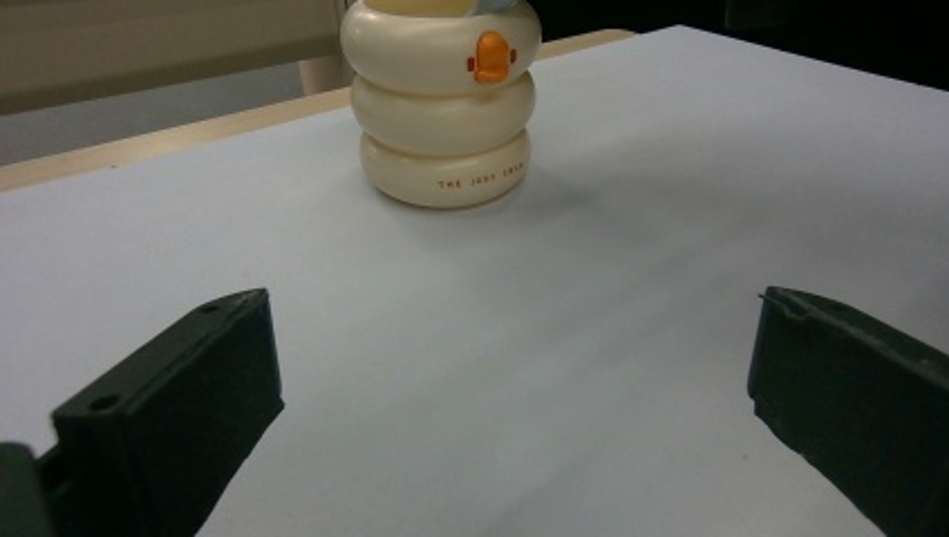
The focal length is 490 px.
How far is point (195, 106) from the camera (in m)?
1.732
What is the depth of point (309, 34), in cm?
162.4
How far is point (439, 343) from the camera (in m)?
0.206
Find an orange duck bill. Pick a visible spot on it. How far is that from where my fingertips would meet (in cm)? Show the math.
Where the fingertips would meet: pixel (515, 301), depth ≈ 11.4 cm
Orange duck bill: pixel (491, 54), depth ≈ 22.1 cm
Ahead = object depth - fingertip depth = 22.1 - 11.4 = 10.7 cm
Right of the fingertips ≈ -0.2 cm
Down from the fingertips ≈ -10.5 cm
Total distance = sqrt(ahead^2 + right^2 + down^2) = sqrt(10.7^2 + (-0.2)^2 + (-10.5)^2) = 15.0 cm
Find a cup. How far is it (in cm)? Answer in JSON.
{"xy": [446, 117], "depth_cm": 24.3}
